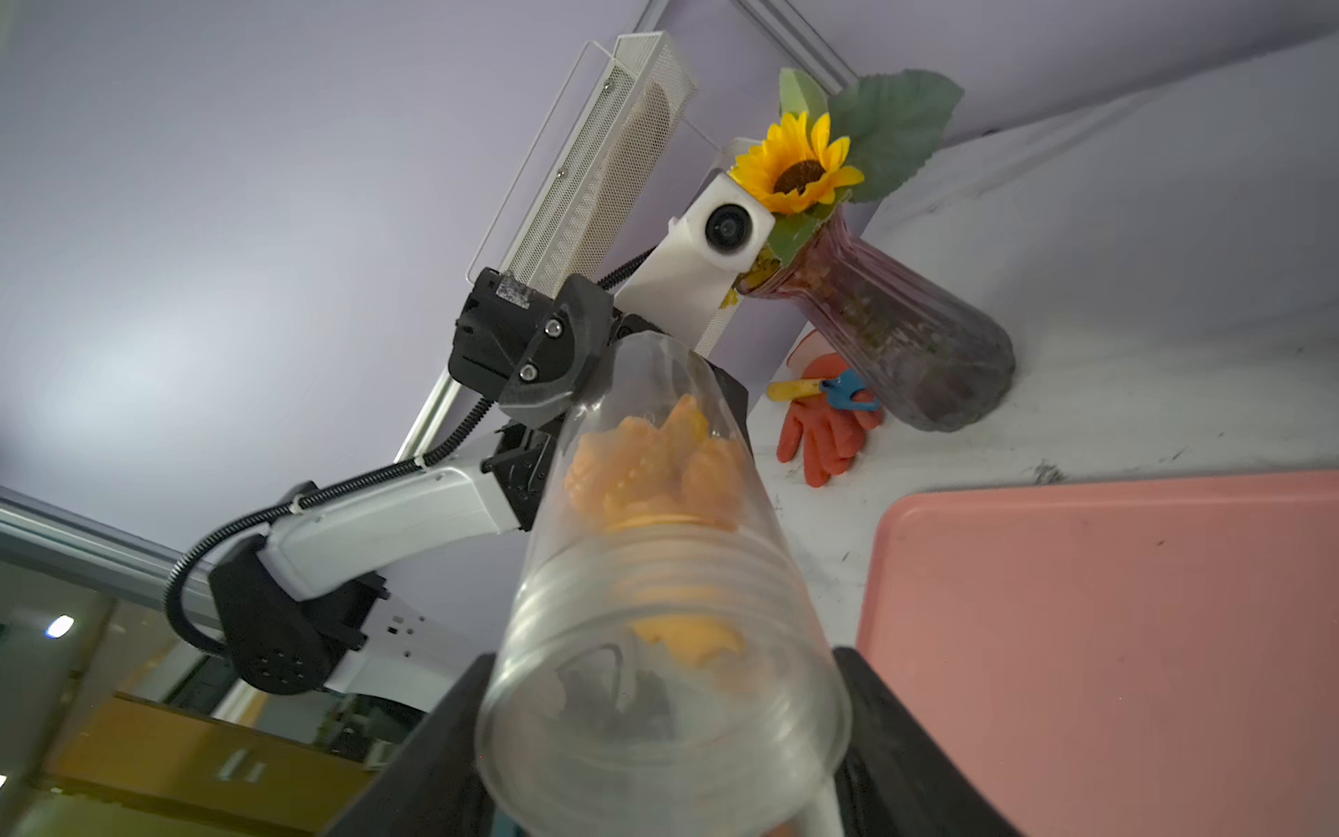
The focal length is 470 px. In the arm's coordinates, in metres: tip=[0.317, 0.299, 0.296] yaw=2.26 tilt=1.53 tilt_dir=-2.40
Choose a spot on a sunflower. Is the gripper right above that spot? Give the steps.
Sunflower: at (796, 170)
Going straight down, the gripper lands at: (664, 676)
Gap right in the image ≈ 0.100 m
Gap up in the image ≈ 0.282 m
Image right, in the arm's axes = (cos(yaw), sin(yaw)) = (cos(2.26), sin(2.26)) = (-0.636, 0.772)
Image up, in the arm's axes = (-sin(yaw), cos(yaw)) = (-0.772, -0.636)
Move = gap right × image right + gap up × image up = 0.100 × (-0.636, 0.772) + 0.282 × (-0.772, -0.636) = (-0.281, -0.102) m
Target = tip + move = (0.317, 0.299) + (-0.281, -0.102) = (0.036, 0.197) m
Distance to move = √((-0.281)² + (-0.102)²) = 0.299 m
Lined up (within 0.02 m)? 0.299 ≥ 0.02, so no
